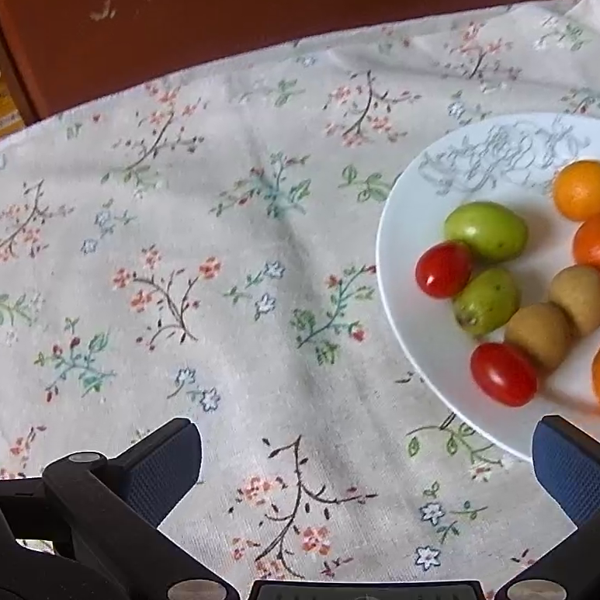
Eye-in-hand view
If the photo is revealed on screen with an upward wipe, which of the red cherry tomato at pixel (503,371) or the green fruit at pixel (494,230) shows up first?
the red cherry tomato
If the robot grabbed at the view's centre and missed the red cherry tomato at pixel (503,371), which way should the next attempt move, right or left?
right
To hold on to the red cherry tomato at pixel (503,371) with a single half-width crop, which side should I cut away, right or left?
left
